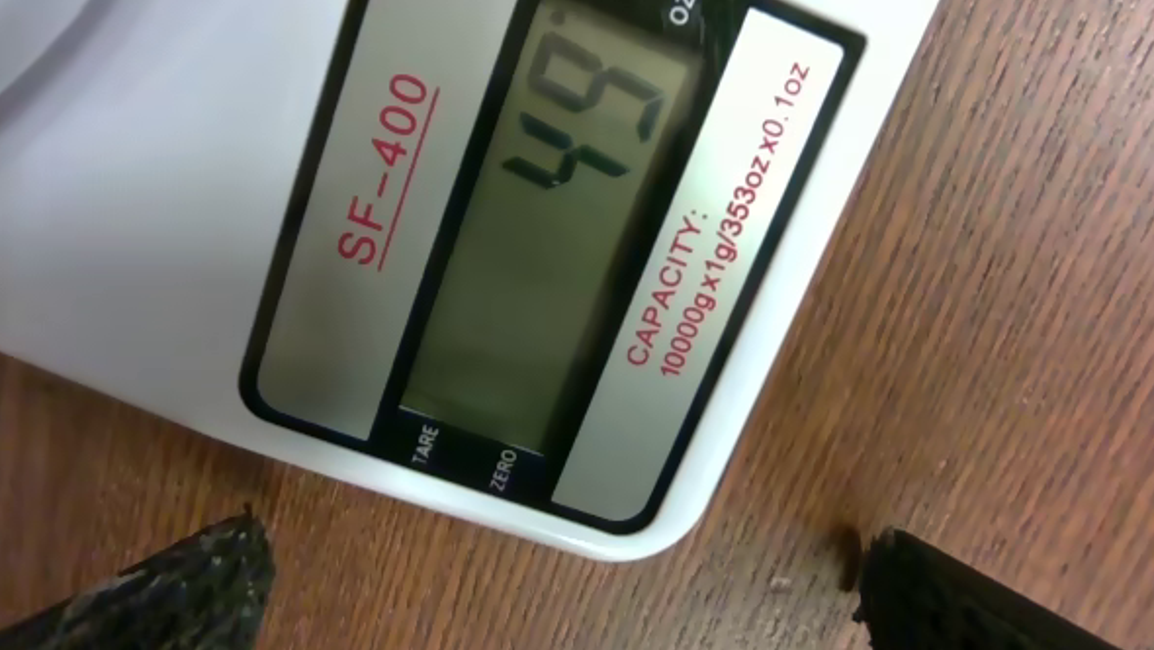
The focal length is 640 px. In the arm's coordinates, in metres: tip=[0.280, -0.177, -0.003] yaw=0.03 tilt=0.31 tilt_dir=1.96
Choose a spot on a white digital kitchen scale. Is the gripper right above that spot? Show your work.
White digital kitchen scale: pixel (401, 222)
Spot straight below the gripper: (577, 536)
Offset right in the image ≈ -0.019 m
Offset up in the image ≈ 0.050 m
Image right, in the arm's axes = (cos(yaw), sin(yaw)) = (cos(0.03), sin(0.03)) = (1.000, 0.030)
Image up, in the arm's axes = (-sin(yaw), cos(yaw)) = (-0.030, 1.000)
Move = offset right × image right + offset up × image up = -0.019 × (1.000, 0.030) + 0.050 × (-0.030, 1.000) = (-0.021, 0.049) m
Target = tip + move = (0.280, -0.177) + (-0.021, 0.049) = (0.259, -0.128) m
Distance to move = √((-0.021)² + 0.049²) = 0.053 m
Lined up (within 0.02 m)? 0.053 ≥ 0.02, so no
